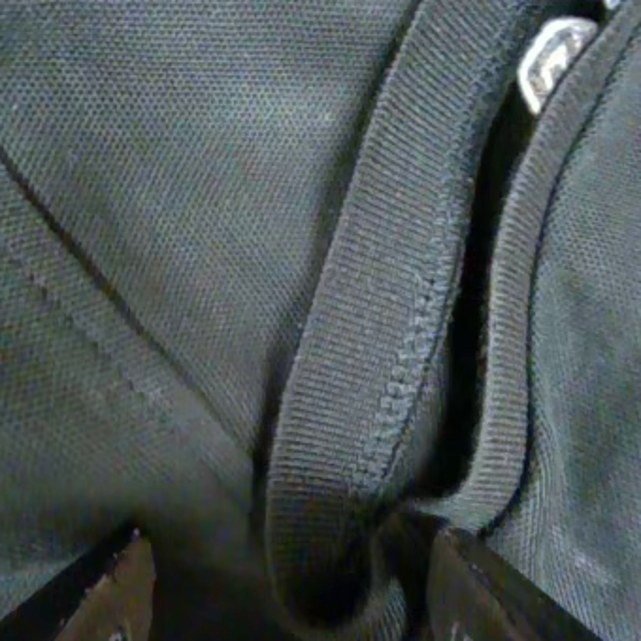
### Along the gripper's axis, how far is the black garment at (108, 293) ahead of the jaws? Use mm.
about 9 mm

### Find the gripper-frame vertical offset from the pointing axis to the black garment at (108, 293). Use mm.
up 41 mm

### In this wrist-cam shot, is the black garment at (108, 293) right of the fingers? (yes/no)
no

